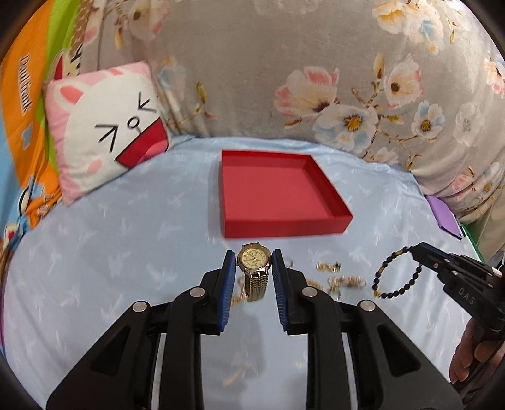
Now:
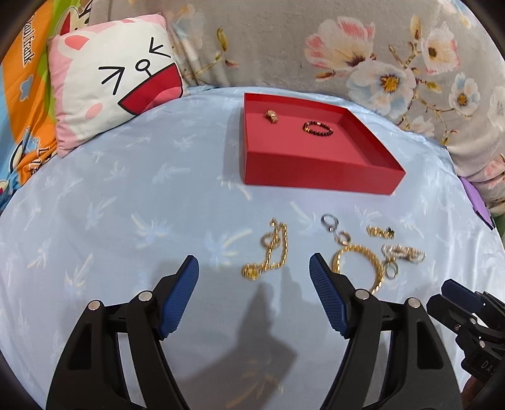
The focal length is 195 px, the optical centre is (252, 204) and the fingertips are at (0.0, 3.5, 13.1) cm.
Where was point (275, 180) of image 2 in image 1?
[246, 235]
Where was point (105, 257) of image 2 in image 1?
[132, 296]
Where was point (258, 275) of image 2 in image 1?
[236, 304]
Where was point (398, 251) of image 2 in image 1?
[342, 281]
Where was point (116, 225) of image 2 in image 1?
[136, 273]
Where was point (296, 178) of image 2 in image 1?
[262, 233]
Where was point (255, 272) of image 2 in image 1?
[234, 302]
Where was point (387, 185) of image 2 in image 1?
[338, 227]
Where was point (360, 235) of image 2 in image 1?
[311, 271]
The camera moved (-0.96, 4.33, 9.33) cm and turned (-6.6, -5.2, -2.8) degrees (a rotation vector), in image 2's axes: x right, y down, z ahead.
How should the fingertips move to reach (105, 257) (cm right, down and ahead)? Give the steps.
In image 1: (132, 296)
Lens distortion: large, but it has little effect on this depth
Corrected for the turn = (132, 296) rotated by (6.6, 5.2, 2.8) degrees = (156, 261)
Shift in x = 156 - 105 = 51 px
Pixels from centre = 156 - 252 = -96 px
Depth = (focal length × move right - pixels from centre × move ahead) / shift = (195 × (-0.96) - (-96) × 9.33) / 51 = (-187.2 - (-895.68)) / 51 = 708.48 / 51 = 13.9 cm
Right of the camera ≈ -13.8 cm
Down from the camera ≈ 5.0 cm
Offset = (right, down, depth) - fingertips = (-13.8, 5.0, 13.9) - (0.0, 3.5, 13.1) = (-13.8, 1.5, 0.8) cm
Between the fingers? no
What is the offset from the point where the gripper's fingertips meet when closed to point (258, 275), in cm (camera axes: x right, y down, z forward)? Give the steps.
In image 1: (236, 304)
Lens distortion: too large to triangulate
Depth ≈ 15.7 cm
Right of the camera ≈ 0.5 cm
Down from the camera ≈ 6.0 cm
Offset = (right, down, depth) - fingertips = (0.5, 6.0, 15.7) - (0.0, 3.5, 13.1) = (0.5, 2.5, 2.6) cm
Between the fingers? no
